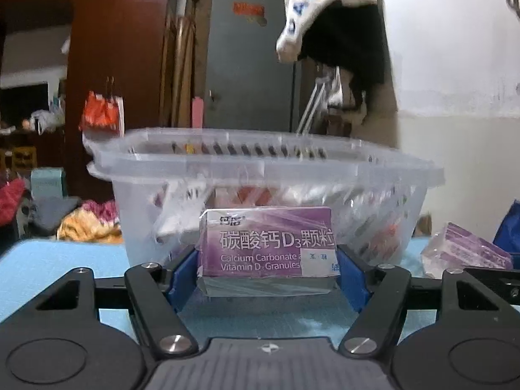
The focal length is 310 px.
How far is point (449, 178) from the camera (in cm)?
90.0
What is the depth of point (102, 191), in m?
2.206
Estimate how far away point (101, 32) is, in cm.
197.9
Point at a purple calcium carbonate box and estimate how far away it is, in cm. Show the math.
Pixel: (251, 242)
Edge pixels: (199, 242), (335, 242)
Size in pixels = 335 - 199 = 136 px
Real size ≈ 6.1 cm
Depth = focal length × real size / size in pixels = 310 × 6.1 / 136 = 13.9 cm
